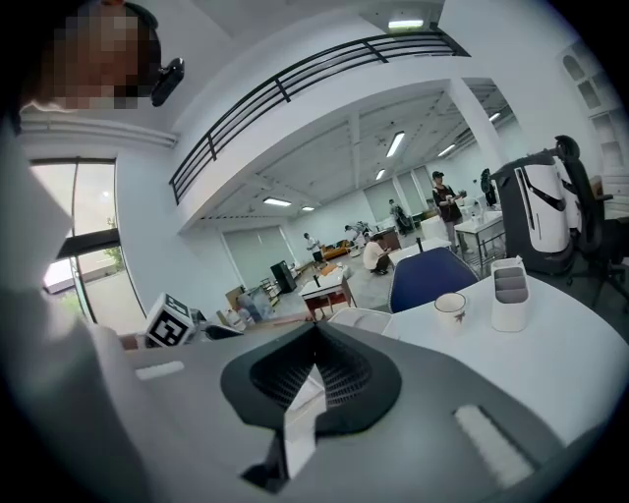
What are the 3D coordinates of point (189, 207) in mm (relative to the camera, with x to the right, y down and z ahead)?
(-2372, -758, 2191)

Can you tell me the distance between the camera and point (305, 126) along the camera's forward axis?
4.742 ft

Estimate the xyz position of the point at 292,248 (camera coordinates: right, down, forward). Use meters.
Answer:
(-0.980, -0.024, 5.741)

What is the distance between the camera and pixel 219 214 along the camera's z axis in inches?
129.62

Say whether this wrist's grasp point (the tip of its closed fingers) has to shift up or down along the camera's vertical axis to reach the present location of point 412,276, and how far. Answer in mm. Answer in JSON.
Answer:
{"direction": "down", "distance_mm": 86}

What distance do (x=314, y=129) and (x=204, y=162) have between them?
2.056m

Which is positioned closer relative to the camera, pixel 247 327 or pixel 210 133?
pixel 210 133

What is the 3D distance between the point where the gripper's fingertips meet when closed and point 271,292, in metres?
4.440

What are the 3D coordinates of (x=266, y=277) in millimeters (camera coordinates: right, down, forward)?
(-1609, 919, 4531)

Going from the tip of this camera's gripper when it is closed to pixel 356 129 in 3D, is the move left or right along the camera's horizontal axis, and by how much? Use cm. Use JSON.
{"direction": "right", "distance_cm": 60.1}

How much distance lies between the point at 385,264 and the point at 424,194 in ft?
11.686

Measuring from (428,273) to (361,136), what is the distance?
2849 millimetres

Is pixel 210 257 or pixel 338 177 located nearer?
pixel 210 257

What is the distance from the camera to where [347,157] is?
10.145ft

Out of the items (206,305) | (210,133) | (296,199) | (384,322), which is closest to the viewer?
(384,322)

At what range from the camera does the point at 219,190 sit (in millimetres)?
1971

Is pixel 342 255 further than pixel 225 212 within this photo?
Yes

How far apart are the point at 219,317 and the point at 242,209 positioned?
2726 mm

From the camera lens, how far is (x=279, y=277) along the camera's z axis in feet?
14.887

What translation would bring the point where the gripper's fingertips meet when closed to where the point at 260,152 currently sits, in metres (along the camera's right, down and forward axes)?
(-0.716, -1.283, 1.534)

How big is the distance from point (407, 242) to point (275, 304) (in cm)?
431.7

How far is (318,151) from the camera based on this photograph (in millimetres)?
2498

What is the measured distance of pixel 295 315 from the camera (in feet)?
8.767

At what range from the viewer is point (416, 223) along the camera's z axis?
15.461 ft

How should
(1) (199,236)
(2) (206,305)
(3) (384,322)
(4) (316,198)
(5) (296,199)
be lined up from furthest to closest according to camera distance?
(4) (316,198) → (5) (296,199) → (1) (199,236) → (2) (206,305) → (3) (384,322)

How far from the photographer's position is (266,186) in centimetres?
261.9

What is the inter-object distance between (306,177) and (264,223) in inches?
104.21
